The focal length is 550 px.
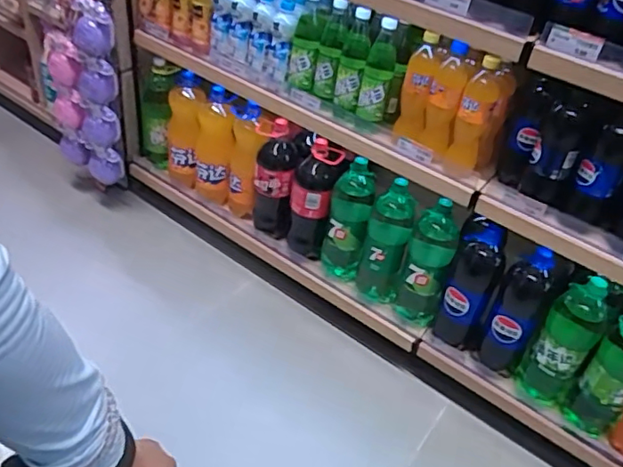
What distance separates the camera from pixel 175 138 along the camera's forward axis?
1625 mm

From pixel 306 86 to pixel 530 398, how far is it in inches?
33.95

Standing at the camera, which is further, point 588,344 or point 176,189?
point 176,189

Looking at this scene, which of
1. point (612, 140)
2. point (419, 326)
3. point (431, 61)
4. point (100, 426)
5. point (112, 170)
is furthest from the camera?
point (112, 170)

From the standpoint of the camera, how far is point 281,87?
132.5 cm

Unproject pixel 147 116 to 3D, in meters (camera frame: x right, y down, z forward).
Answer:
(-0.485, -0.349, 1.676)

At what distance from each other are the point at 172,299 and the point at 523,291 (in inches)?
35.67

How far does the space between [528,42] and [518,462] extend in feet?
2.874

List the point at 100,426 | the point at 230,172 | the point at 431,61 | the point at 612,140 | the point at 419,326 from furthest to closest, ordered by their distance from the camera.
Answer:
1. the point at 230,172
2. the point at 419,326
3. the point at 431,61
4. the point at 612,140
5. the point at 100,426

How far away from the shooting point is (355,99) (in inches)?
47.49

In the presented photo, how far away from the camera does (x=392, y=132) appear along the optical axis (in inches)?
46.27

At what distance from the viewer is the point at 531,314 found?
3.647 ft

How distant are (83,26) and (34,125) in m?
0.723

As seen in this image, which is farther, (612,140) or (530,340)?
(530,340)

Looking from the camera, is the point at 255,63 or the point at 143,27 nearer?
the point at 255,63

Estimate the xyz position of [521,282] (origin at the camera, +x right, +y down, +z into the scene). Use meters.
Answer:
(0.432, 0.101, 1.115)

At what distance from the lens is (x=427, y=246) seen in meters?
1.299

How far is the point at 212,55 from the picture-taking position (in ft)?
4.724

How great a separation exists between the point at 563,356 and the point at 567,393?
13.8cm

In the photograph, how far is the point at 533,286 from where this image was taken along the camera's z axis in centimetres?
110.3

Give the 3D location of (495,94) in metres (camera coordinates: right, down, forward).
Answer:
(0.351, -0.264, 1.021)

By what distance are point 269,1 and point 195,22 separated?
0.770 ft

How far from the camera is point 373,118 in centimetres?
120.6
